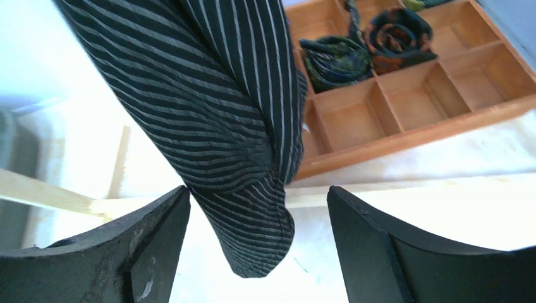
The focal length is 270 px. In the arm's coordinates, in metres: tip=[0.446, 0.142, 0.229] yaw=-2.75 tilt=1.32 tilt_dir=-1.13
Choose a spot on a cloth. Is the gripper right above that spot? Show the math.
Cloth: at (192, 58)
Where the gripper would land: (260, 191)
Error right in the image: about -0.011 m
Error up in the image: about 0.025 m
Image right, in the arm's axes = (cos(yaw), sin(yaw)) = (cos(-2.75), sin(-2.75)) = (-0.924, -0.382)
Image up, in the arm's axes = (-sin(yaw), cos(yaw)) = (0.382, -0.924)
Move = error right * image right + error up * image up = -0.011 * (-0.924, -0.382) + 0.025 * (0.382, -0.924) = (0.020, -0.019) m
Goal = tip + move = (0.446, 0.142) + (0.020, -0.019) = (0.466, 0.123) m
Length of the move = sqrt(0.020^2 + (-0.019)^2) = 0.028 m
Lined up (within 0.02 m)? 0.028 >= 0.02, so no
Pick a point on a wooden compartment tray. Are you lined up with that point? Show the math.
Wooden compartment tray: at (408, 110)
Where the gripper would land: (260, 191)
Error right in the image: about 0.167 m
Error up in the image: about 0.172 m
Image right, in the arm's axes = (cos(yaw), sin(yaw)) = (cos(-2.75), sin(-2.75)) = (-0.924, -0.382)
Image up, in the arm's axes = (-sin(yaw), cos(yaw)) = (0.382, -0.924)
Move = error right * image right + error up * image up = 0.167 * (-0.924, -0.382) + 0.172 * (0.382, -0.924) = (-0.089, -0.223) m
Goal = tip + move = (0.446, 0.142) + (-0.089, -0.223) = (0.357, -0.081) m
Length of the move = sqrt((-0.089)^2 + (-0.223)^2) = 0.240 m
Lined up (within 0.02 m)? 0.240 >= 0.02, so no
